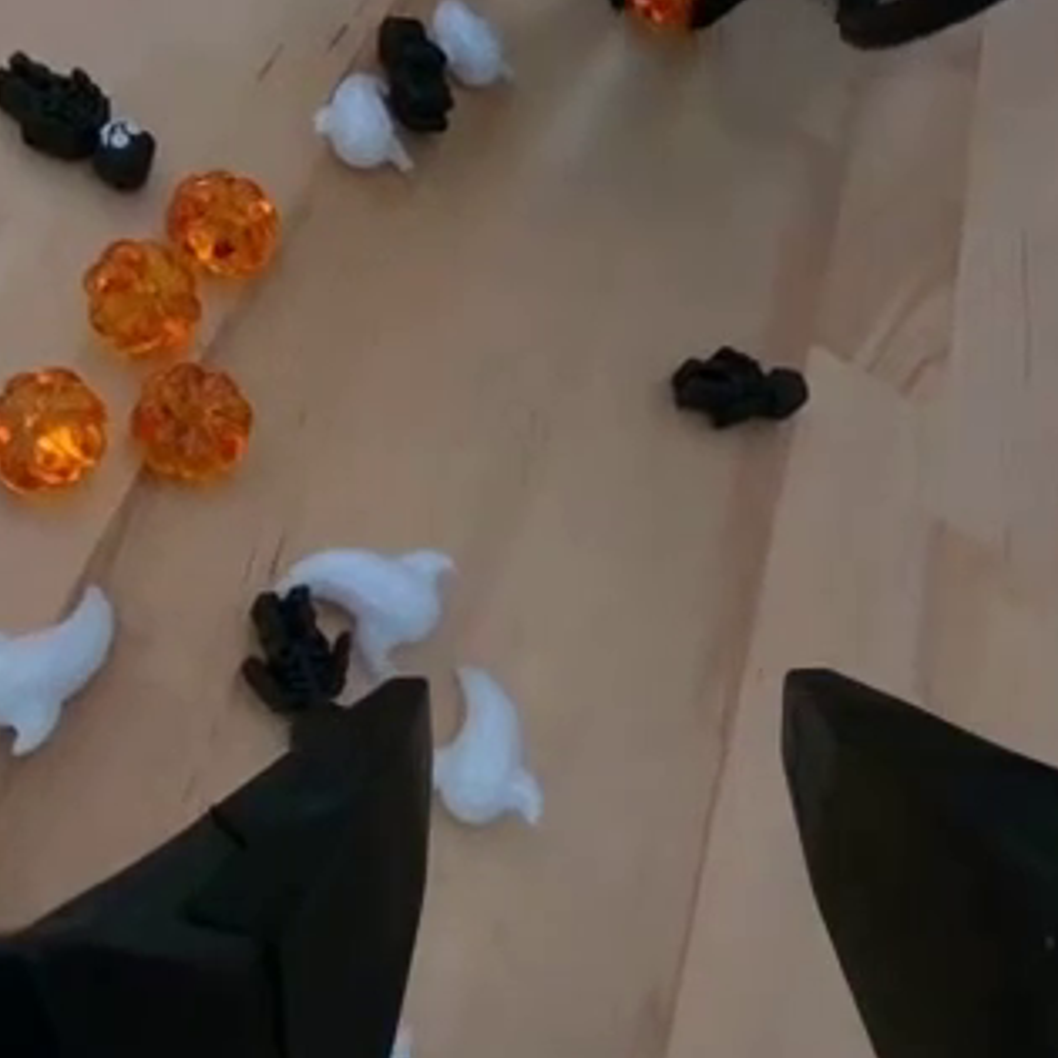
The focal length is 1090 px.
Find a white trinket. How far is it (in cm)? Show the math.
Position in the image: (485, 777)
Endpoints: (488, 676), (488, 821)
Apparent size = 821 - 676 = 145 px
Actual size ≈ 2.9 cm
Distance = focal length · actual size / apparent size = 1090 · 2.9 / 145 = 21.8 cm
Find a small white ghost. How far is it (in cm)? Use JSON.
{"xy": [28, 670], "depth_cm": 18.5}
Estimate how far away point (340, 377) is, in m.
0.239
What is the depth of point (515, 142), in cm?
28.6
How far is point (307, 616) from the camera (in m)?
0.208
